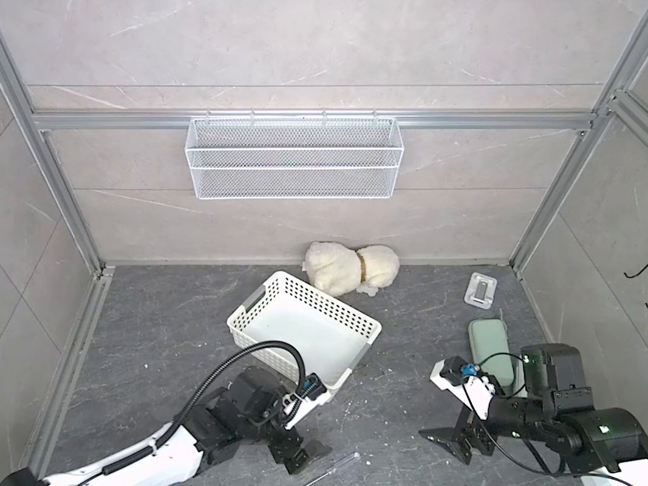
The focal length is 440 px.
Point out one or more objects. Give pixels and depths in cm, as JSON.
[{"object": "clear handle screwdriver", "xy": [354, 457], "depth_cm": 88.0}, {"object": "small clear plastic case", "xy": [481, 287], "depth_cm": 116.0}, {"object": "cream plush toy", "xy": [336, 269], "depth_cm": 108.8}]
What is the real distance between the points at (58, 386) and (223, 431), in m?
0.640
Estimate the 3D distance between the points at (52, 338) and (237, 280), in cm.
47.1
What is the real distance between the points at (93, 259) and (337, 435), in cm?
81.2
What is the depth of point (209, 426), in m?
0.602
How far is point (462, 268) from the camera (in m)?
1.240
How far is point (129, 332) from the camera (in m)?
1.089
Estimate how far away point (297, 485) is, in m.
0.855
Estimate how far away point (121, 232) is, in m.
1.207
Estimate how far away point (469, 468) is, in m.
0.880
